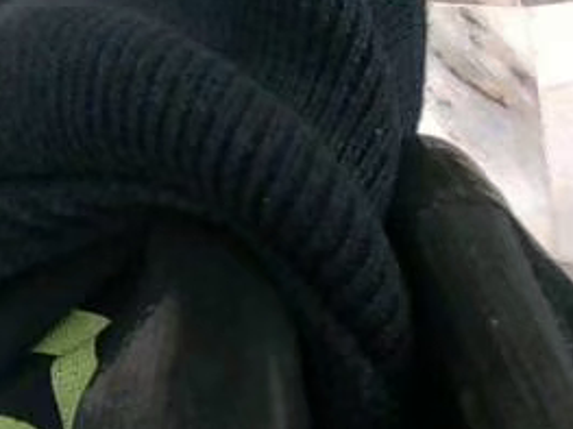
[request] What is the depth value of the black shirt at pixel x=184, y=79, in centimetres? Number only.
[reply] 6.5
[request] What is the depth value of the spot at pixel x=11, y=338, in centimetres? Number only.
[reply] 10.1
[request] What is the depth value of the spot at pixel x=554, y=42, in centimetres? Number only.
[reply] 113.9
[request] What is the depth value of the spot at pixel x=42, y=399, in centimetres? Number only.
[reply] 9.9
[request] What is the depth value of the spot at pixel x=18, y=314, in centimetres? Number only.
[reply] 9.8
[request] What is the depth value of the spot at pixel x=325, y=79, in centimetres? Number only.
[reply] 7.5
